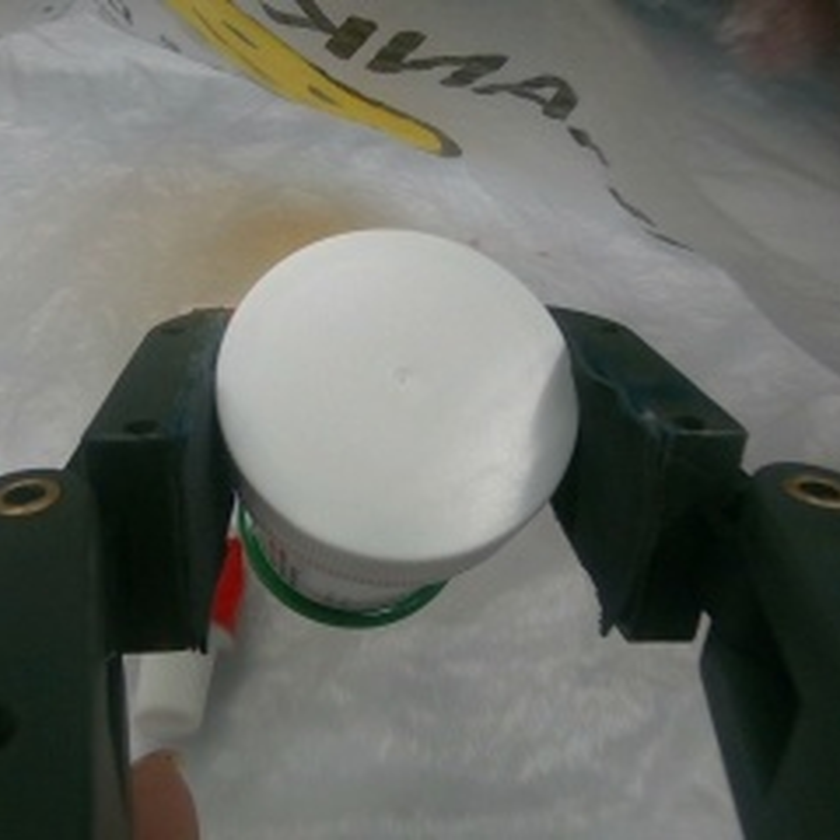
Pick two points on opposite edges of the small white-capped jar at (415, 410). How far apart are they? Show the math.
Physical size: about 3.6 cm
Edges: (234, 453), (571, 374)
Apparent size = sqrt((571 - 234)^2 + (453 - 374)^2) = 346 px
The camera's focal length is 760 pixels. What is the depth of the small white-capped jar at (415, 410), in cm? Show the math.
Depth = focal length * physical size / apparent size = 760 * 3.6 / 346 = 7.9 cm
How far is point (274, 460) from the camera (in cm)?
7.5
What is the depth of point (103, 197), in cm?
27.2
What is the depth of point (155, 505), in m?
0.069
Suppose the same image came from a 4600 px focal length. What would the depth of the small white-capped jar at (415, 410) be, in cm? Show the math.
Depth = focal length * physical size / apparent size = 4600 * 3.6 / 346 = 47.9 cm
